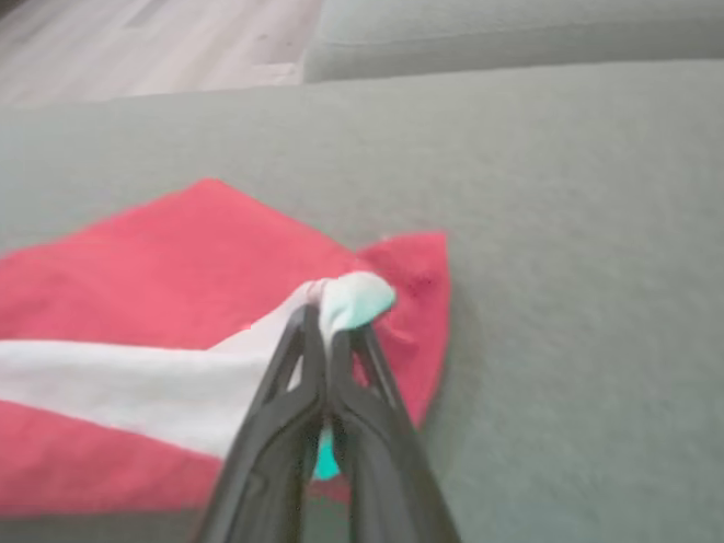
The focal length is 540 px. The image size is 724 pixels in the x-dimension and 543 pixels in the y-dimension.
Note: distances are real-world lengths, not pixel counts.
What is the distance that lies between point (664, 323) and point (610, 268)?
0.106ft

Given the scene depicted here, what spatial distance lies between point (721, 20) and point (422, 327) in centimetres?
43.2

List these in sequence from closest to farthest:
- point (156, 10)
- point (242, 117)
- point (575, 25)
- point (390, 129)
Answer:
point (390, 129) → point (242, 117) → point (575, 25) → point (156, 10)

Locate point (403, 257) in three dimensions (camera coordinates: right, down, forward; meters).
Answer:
(0.017, -0.006, 0.226)

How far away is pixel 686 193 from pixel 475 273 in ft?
0.361

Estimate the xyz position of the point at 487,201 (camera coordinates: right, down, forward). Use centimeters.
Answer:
(6.4, -3.6, 28.2)

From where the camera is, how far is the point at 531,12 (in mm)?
500

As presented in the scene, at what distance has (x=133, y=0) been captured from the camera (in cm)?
184.7

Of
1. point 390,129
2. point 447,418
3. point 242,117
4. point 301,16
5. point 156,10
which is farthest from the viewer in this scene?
point 156,10

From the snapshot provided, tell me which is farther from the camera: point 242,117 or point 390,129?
point 242,117

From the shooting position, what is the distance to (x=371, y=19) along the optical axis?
0.555m

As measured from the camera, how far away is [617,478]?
188mm

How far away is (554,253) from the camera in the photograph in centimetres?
25.3

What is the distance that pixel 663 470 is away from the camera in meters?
0.187

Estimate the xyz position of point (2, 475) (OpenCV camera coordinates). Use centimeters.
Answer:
(-10.3, 5.9, 14.6)

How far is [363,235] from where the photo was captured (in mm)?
279

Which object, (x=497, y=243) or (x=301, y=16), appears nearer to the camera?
(x=497, y=243)

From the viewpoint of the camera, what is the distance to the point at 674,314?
223 millimetres

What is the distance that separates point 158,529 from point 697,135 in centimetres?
32.3

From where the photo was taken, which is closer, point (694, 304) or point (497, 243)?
point (694, 304)

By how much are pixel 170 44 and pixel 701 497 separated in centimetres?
166.3

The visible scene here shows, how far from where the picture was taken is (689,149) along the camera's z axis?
0.944ft
